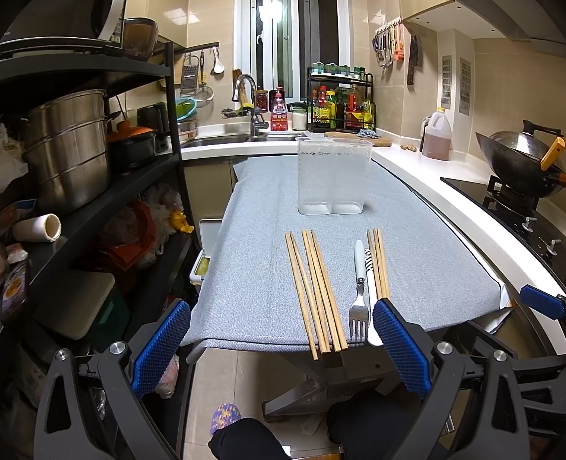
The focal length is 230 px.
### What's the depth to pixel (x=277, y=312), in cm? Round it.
~26 centimetres

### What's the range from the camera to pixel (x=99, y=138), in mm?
~440 millimetres

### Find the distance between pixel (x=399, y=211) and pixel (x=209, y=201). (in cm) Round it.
~81 centimetres

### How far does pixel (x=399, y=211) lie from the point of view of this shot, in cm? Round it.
~48 centimetres

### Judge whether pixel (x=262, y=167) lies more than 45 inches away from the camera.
no

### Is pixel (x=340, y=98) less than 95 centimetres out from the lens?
no

